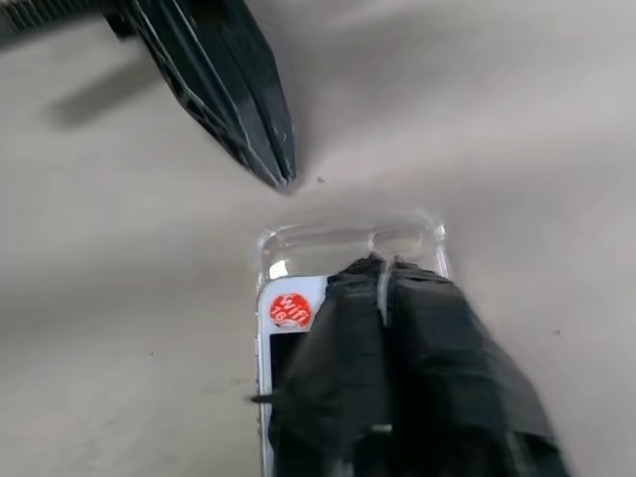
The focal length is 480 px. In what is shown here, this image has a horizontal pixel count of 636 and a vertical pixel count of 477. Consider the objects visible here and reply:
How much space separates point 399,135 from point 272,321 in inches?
2.97

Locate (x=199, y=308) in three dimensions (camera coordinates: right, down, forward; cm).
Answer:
(-3.4, 2.0, 13.8)

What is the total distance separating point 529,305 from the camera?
13.9 centimetres

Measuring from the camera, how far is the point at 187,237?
5.75 inches

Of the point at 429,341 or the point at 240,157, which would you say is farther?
the point at 240,157

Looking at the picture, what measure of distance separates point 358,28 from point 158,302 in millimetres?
120

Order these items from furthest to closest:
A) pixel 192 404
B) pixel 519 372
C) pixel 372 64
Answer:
pixel 372 64 → pixel 192 404 → pixel 519 372

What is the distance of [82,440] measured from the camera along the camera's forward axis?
12.5 cm

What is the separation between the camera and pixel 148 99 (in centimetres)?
16.1

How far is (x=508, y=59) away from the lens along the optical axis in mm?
171

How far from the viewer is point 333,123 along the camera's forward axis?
6.33 inches

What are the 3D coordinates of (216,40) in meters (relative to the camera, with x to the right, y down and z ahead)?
(-0.030, -0.059, 0.142)

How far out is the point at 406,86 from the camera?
0.167m

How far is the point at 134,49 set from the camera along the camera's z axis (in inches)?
6.58

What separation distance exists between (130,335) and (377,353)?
95 millimetres

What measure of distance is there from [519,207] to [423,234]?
0.109 ft

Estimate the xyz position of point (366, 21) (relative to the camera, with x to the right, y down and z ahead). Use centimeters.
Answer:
(1.8, -8.1, 17.6)

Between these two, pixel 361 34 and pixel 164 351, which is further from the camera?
pixel 361 34

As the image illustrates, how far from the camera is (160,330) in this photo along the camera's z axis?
0.444ft

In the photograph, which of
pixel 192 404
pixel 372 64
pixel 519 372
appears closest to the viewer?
pixel 519 372

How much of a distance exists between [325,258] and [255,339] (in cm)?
3.2

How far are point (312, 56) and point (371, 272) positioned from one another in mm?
110
